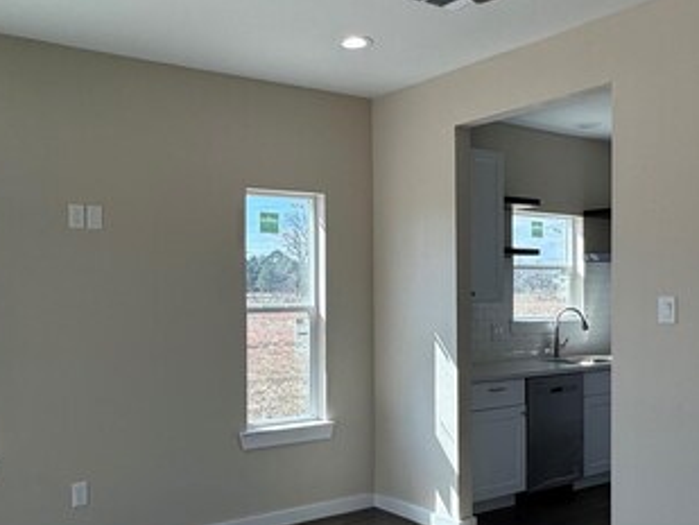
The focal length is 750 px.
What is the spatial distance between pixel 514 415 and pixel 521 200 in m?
1.74

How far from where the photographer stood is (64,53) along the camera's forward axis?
12.5 ft

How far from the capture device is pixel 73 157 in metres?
3.80

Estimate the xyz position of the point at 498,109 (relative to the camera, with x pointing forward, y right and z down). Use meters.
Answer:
(4.19, 0.80, -0.82)

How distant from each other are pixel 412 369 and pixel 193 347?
140cm

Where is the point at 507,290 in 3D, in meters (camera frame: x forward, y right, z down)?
(5.82, 1.19, 0.23)

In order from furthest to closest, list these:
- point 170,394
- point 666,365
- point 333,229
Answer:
point 333,229 → point 170,394 → point 666,365

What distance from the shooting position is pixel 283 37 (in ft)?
12.4

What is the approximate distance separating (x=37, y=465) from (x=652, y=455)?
294cm

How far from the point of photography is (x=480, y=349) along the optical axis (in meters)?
5.68

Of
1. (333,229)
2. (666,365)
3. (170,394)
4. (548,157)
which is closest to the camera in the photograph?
(666,365)

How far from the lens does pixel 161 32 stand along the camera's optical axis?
3.66 m

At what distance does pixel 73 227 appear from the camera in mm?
3777

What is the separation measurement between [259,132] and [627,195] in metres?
2.10

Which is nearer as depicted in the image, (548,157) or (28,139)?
(28,139)

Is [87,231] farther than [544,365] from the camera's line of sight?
No

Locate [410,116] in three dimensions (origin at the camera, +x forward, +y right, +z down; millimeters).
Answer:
(4783, 368, -903)

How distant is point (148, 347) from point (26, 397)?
0.69 metres

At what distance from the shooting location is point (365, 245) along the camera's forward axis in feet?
16.4

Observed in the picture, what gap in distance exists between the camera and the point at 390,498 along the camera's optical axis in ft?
15.9

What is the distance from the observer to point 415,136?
475 cm

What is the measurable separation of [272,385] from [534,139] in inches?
116

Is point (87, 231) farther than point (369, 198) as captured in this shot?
No
